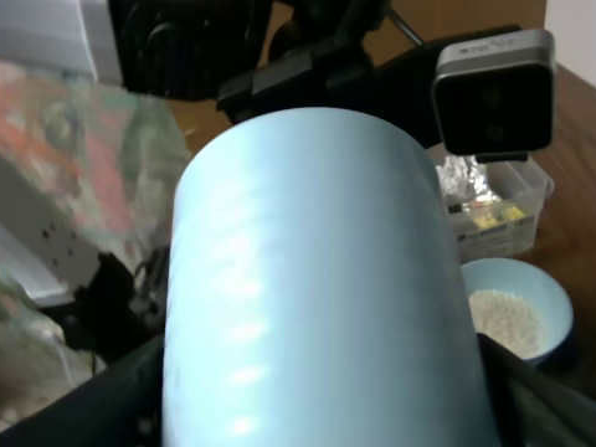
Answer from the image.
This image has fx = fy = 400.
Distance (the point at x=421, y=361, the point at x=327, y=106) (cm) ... 12.0
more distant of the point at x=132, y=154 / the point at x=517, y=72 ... point at x=132, y=154
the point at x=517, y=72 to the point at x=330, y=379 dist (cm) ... 13.2
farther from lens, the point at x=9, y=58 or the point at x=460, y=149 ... point at x=9, y=58
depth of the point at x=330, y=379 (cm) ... 6.3
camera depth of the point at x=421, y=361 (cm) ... 6.7
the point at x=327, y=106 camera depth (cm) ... 16.4
